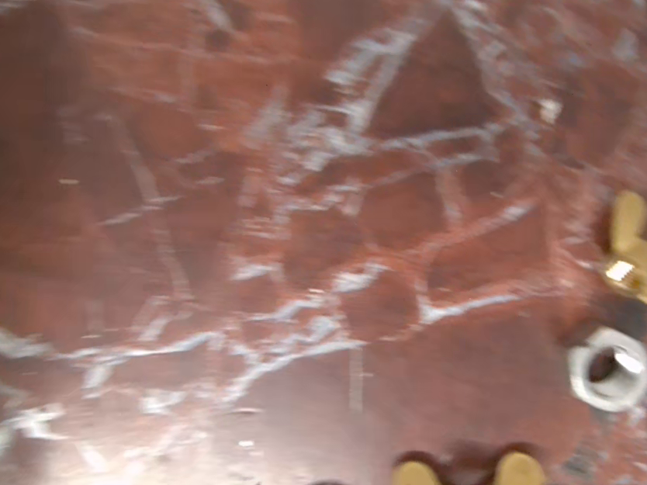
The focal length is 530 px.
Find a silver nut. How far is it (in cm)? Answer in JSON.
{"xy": [613, 370], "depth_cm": 17.6}
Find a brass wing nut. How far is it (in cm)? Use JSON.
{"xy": [638, 276], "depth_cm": 16.4}
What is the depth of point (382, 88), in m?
0.18
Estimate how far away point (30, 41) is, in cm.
18.4
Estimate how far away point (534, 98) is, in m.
0.17
